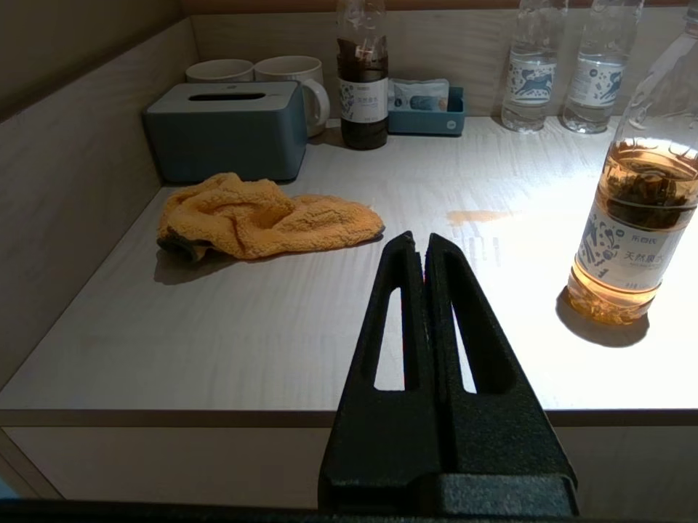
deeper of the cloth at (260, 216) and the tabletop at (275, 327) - The cloth.
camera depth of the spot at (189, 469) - 37.3 centimeters.
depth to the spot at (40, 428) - 35.3 centimeters.
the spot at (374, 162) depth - 61.2 centimeters.
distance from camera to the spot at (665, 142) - 27.8 centimeters.
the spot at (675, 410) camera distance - 30.2 centimeters.
